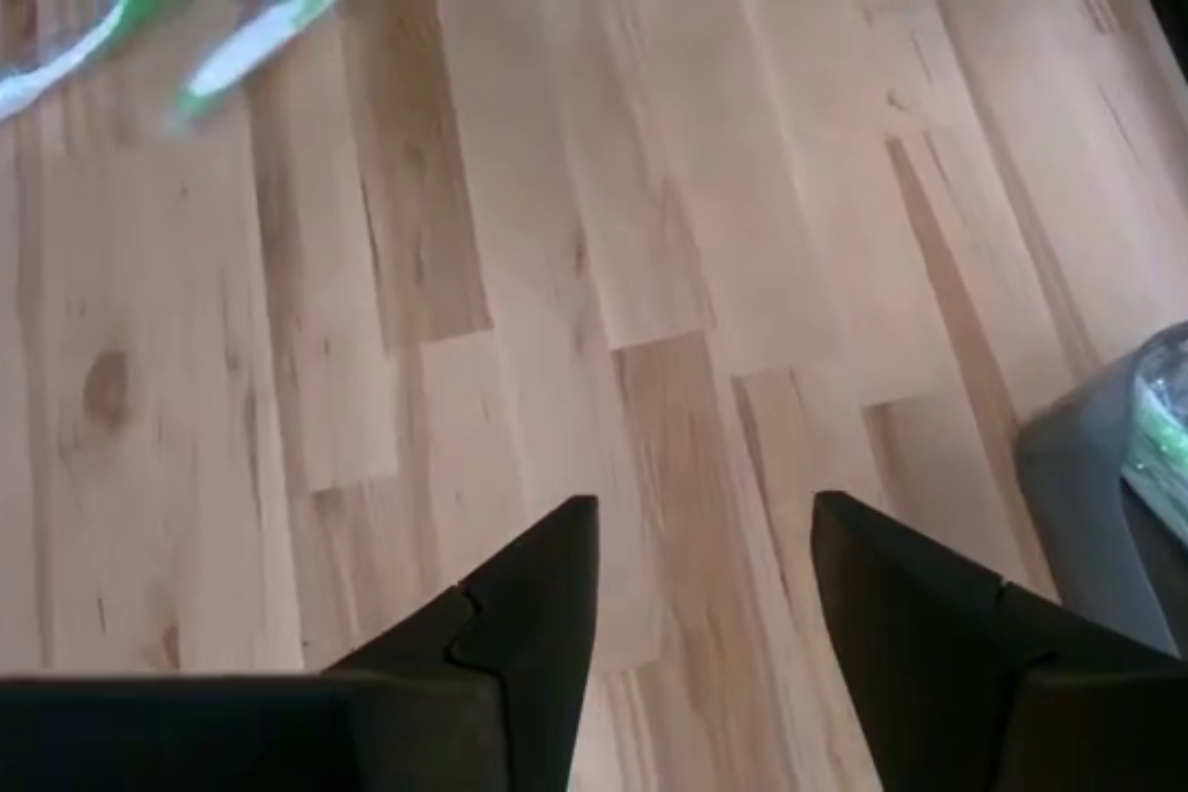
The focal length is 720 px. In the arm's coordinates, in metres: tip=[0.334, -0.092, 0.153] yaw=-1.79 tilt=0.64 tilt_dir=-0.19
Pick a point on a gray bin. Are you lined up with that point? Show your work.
Gray bin: pixel (1164, 463)
Where the gripper would land if it went straight down: (692, 569)
Gap right in the image ~ 0.151 m
Gap up in the image ~ 0.031 m
Image right, in the arm's axes = (cos(yaw), sin(yaw)) = (cos(-1.79), sin(-1.79)) = (-0.217, -0.976)
Image up, in the arm's axes = (-sin(yaw), cos(yaw)) = (0.976, -0.217)
Move = gap right * image right + gap up * image up = 0.151 * (-0.217, -0.976) + 0.031 * (0.976, -0.217) = (-0.003, -0.154) m
Goal = tip + move = (0.334, -0.092) + (-0.003, -0.154) = (0.331, -0.246) m
Distance to move = sqrt((-0.003)**2 + (-0.154)**2) = 0.154 m
Lined up (within 0.02 m)? 0.154 >= 0.02, so no
